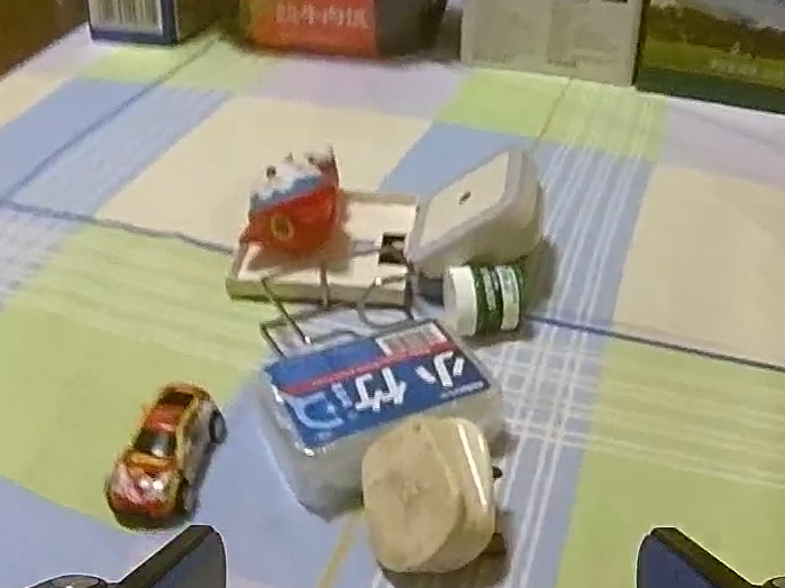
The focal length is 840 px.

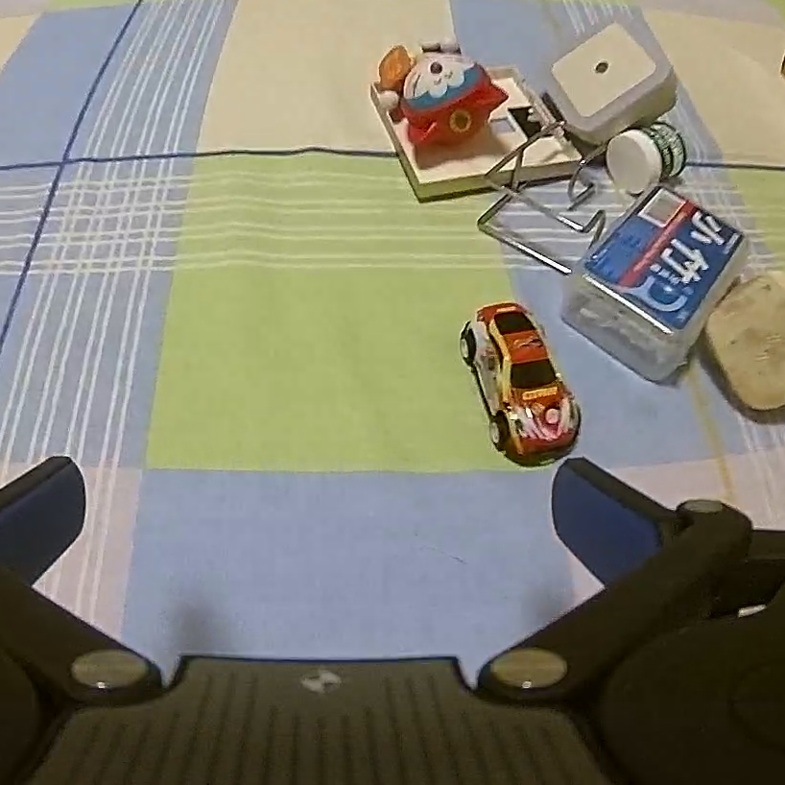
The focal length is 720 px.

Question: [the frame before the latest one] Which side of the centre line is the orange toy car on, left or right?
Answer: left

